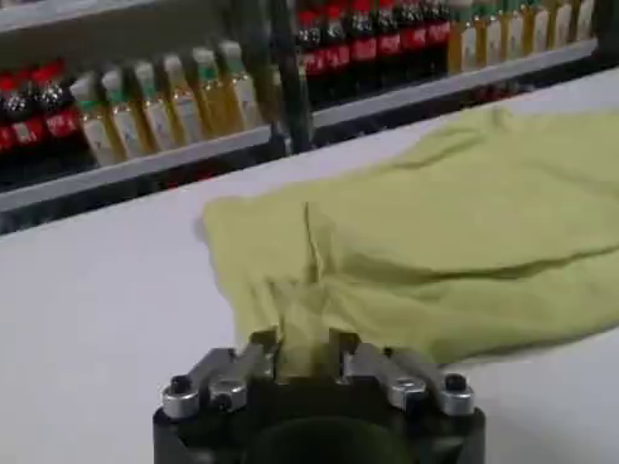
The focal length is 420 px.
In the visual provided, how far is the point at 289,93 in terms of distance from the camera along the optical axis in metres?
0.939

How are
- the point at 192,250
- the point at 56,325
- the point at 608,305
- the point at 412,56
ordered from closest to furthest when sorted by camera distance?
the point at 608,305 < the point at 56,325 < the point at 192,250 < the point at 412,56

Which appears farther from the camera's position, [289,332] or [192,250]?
[192,250]

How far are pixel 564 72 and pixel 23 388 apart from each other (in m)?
1.632

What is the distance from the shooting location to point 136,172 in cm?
97.1

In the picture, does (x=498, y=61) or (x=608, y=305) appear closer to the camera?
(x=608, y=305)

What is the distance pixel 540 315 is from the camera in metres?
0.258

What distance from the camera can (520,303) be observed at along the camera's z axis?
10.60 inches

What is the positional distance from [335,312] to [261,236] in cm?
13.1

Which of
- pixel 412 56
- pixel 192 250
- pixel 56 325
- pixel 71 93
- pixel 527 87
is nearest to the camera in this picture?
pixel 56 325

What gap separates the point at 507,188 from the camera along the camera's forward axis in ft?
1.297

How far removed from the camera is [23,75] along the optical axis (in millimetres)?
891

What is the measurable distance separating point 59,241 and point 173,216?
0.129 m

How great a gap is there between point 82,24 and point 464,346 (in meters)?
1.265

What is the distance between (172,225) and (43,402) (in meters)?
0.229

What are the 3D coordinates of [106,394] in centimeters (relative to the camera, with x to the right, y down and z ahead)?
(-11.9, 9.5, 23.3)

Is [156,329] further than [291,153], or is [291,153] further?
[291,153]

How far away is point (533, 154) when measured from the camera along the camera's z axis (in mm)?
448

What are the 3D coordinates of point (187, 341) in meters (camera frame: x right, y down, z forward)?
(-0.080, 0.071, 0.266)

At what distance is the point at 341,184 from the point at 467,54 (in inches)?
35.66

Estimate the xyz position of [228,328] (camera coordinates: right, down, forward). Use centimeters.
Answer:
(-5.4, 6.4, 27.2)

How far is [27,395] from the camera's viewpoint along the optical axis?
240 mm

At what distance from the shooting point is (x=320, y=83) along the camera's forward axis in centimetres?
107.0
